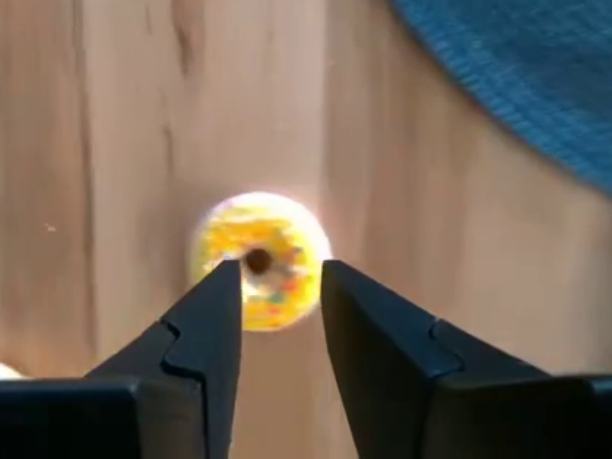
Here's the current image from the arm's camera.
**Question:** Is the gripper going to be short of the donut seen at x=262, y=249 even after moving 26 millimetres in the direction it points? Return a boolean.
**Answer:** true

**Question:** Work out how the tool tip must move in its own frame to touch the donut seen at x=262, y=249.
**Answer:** left 4 millimetres, then down 24 millimetres, then forward 62 millimetres

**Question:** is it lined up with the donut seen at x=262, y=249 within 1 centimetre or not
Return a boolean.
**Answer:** false

